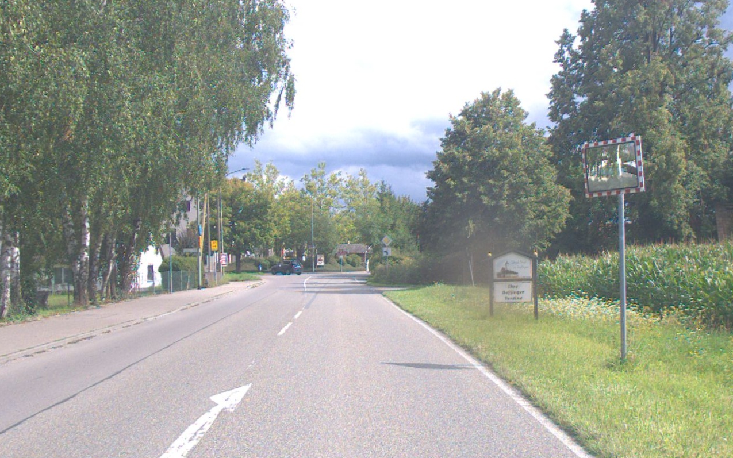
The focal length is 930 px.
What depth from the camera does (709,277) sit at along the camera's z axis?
21386 mm

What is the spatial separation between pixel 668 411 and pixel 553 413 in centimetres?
108

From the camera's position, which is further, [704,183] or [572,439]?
[704,183]

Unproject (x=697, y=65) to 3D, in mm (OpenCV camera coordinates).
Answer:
(22410, -10541, 62734)

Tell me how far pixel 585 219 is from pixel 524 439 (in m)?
61.0

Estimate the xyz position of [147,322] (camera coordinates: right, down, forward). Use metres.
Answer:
(-5.63, 2.30, 23.95)

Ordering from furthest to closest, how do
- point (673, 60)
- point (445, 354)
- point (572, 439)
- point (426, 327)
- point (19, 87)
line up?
1. point (673, 60)
2. point (426, 327)
3. point (19, 87)
4. point (445, 354)
5. point (572, 439)

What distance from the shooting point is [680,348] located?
15.6 m

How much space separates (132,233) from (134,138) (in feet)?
38.8

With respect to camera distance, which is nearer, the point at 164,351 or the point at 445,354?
the point at 445,354

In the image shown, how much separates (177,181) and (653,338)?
1919 cm

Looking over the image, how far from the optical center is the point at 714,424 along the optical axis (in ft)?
26.3

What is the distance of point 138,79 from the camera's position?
2560cm

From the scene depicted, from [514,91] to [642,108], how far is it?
8.80m

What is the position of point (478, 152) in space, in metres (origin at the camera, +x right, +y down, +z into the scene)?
(5.87, -3.82, 48.75)

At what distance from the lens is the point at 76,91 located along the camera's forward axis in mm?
17499

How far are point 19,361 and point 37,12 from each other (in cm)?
510

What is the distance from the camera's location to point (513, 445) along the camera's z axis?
740 centimetres

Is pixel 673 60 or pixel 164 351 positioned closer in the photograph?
pixel 164 351

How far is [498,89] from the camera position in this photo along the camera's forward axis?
51.0 m

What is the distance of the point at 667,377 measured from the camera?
1164 cm

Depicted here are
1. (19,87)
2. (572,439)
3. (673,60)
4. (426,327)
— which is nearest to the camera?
(572,439)

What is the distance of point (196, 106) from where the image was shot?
2899cm
